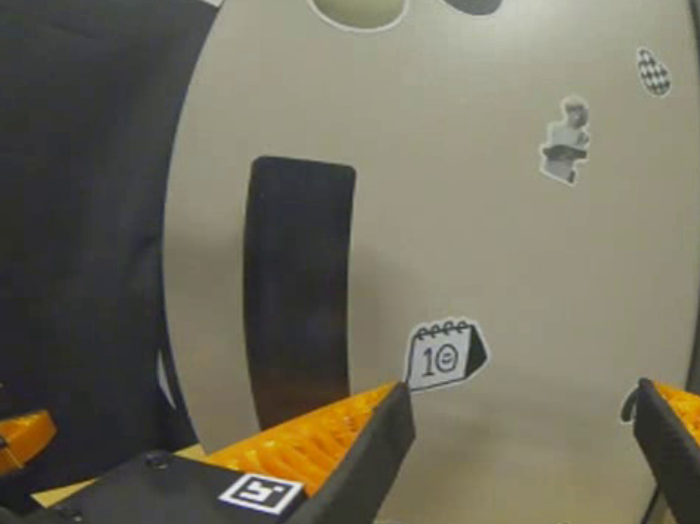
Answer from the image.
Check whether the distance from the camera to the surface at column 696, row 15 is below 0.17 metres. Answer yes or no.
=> No.
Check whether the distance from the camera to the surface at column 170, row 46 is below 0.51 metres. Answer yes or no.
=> No.
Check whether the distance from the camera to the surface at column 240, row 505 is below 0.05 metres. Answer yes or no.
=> No.
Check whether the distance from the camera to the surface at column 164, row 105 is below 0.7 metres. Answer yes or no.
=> No.
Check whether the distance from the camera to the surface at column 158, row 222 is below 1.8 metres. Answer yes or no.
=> Yes.
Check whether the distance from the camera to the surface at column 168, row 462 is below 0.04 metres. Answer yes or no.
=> No.
